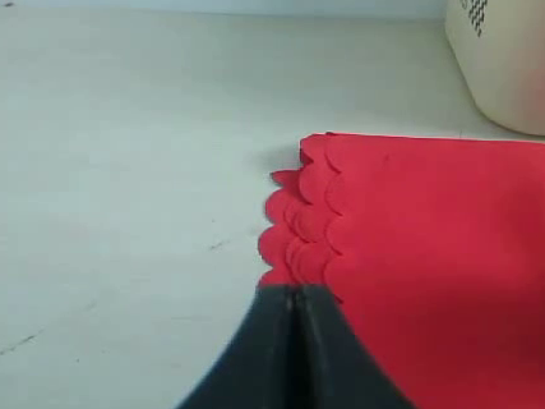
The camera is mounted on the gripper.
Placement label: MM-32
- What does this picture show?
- It shows red scalloped-edged sheets on a pale surface beside a partly visible cream object, with a dark gripper-like shape in the foreground.
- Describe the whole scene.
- A pale, slightly marked surface fills most of the view, with layered red sheets with scalloped edges lying on the right. Part of a cream-coloured object with a dark checked pattern shows in the top right corner. A dark, blurry shape, probably the gripper, pokes in from the bottom.
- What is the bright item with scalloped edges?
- It looks like a stack of red fabric or felt pieces, such as placemats.
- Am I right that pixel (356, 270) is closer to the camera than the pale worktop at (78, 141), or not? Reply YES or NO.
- YES
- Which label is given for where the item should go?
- MM-32
